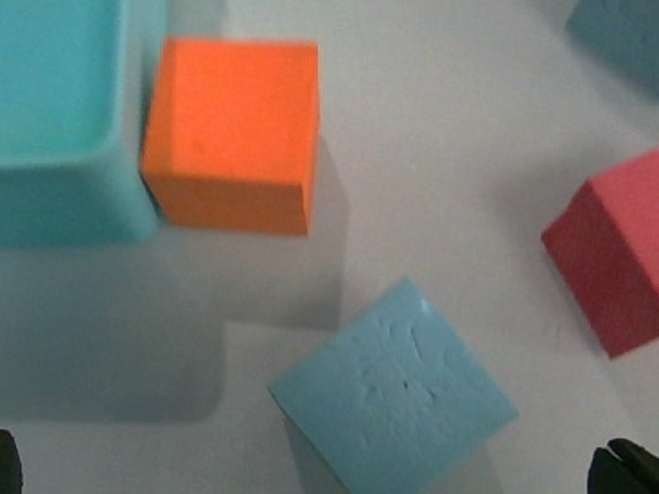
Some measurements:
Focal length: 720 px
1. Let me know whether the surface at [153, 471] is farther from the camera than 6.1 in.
Yes
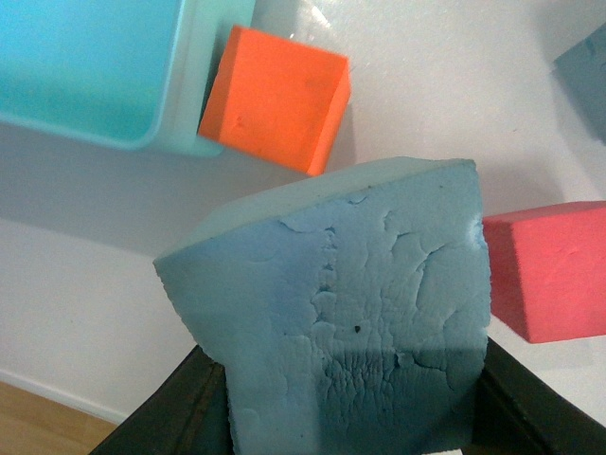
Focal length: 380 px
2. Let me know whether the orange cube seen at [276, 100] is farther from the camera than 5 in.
Yes
